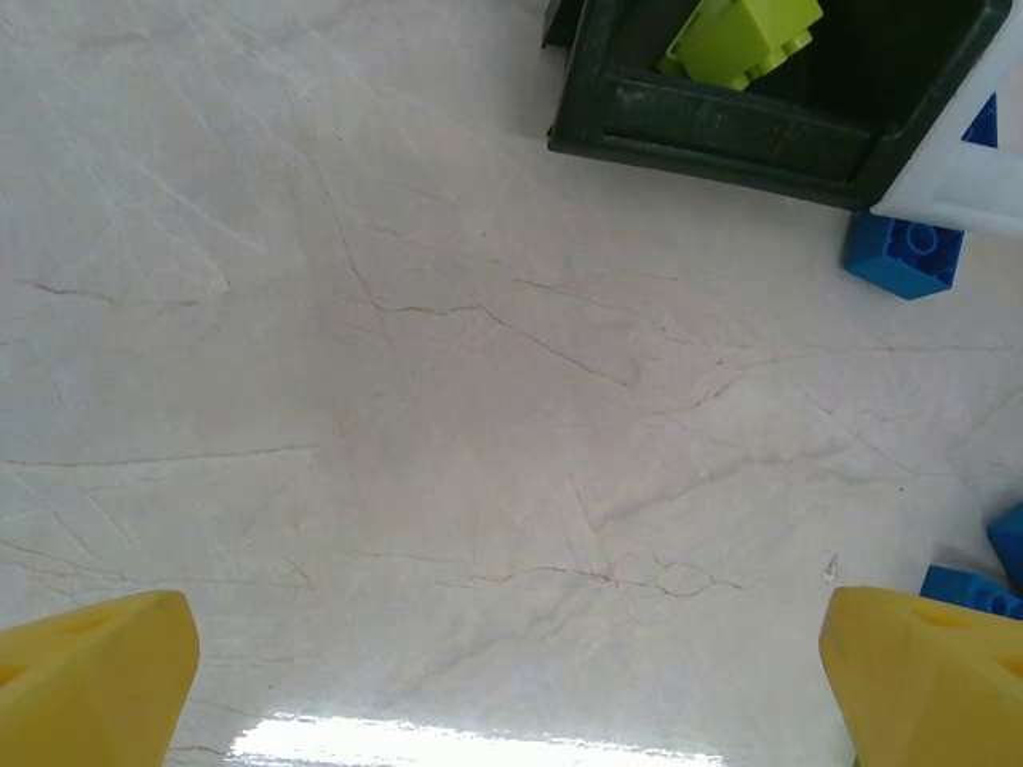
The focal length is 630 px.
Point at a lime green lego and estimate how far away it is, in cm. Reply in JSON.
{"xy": [732, 40], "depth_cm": 20.5}
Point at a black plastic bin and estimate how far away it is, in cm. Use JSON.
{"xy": [825, 131], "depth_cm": 20.2}
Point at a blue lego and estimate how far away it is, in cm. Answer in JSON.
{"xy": [947, 584], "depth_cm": 23.3}
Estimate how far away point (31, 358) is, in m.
0.187
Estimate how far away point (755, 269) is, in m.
0.241
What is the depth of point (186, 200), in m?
0.201
